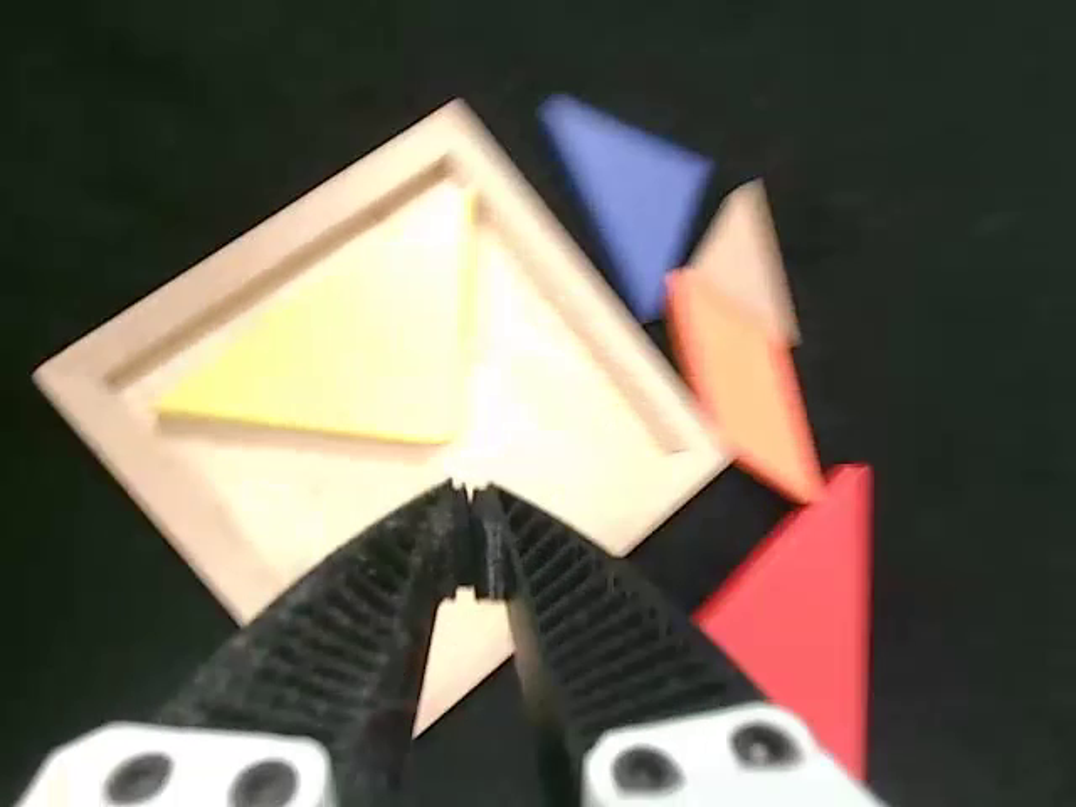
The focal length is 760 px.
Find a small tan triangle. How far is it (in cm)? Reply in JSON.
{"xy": [750, 253], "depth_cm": 22.0}
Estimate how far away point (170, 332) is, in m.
0.18
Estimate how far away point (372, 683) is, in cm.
8.7
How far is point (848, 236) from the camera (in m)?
0.23
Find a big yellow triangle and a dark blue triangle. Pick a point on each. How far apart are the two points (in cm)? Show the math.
Big yellow triangle: pixel (353, 345), depth ~ 19.0 cm
Dark blue triangle: pixel (631, 192), depth ~ 21.1 cm
Offset across the image ~ 8.4 cm
Depth offset = 21.1 - 19.0 = 2.1 cm
Distance = sqrt(offset across the image**2 + depth offset**2) = sqrt(8.4**2 + 2.1**2) = 8.7 cm
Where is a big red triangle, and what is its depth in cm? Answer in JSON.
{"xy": [806, 607], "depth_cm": 21.3}
